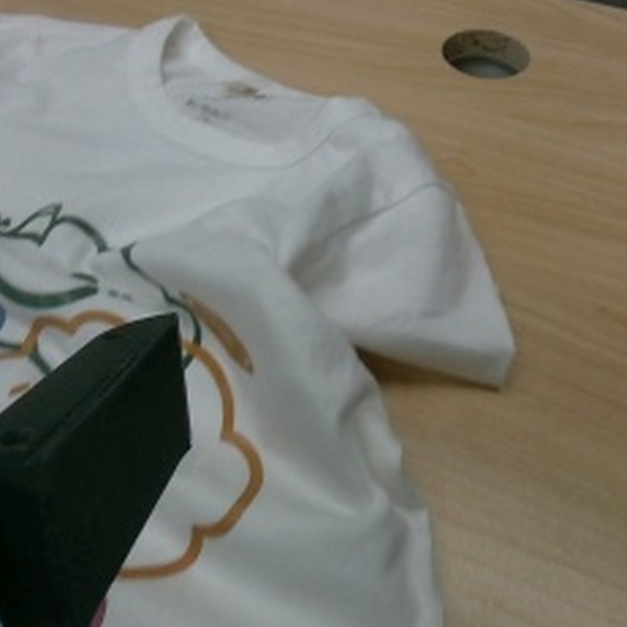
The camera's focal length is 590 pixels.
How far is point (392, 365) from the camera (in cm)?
21.1
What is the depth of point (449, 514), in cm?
18.1
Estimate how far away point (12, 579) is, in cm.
6.0
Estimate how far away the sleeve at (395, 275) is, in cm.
20.4
